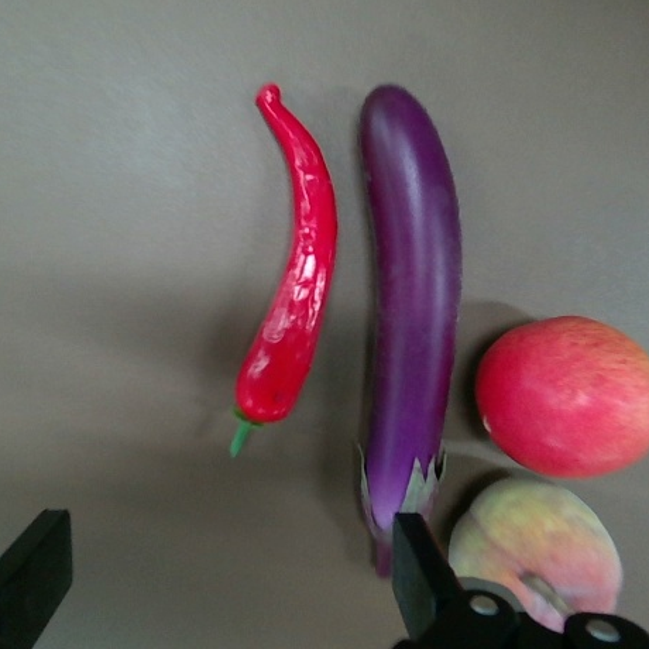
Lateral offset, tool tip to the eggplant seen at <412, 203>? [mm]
right by 75 millimeters
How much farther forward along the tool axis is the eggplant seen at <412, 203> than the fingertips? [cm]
9.1 centimeters
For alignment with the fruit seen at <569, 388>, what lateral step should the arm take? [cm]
right by 13.9 centimeters
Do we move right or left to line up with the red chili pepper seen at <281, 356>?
right
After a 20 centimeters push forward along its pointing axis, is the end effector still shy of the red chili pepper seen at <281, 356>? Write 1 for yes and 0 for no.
0
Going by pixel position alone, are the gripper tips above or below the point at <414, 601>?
above
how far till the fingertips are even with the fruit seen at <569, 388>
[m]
0.071 meters
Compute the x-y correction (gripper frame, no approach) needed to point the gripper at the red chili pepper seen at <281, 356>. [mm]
right by 16 millimeters; up by 34 millimeters
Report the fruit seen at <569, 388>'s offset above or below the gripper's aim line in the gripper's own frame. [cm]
up by 2.5 centimeters
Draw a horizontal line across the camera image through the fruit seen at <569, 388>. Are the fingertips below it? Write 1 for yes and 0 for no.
1
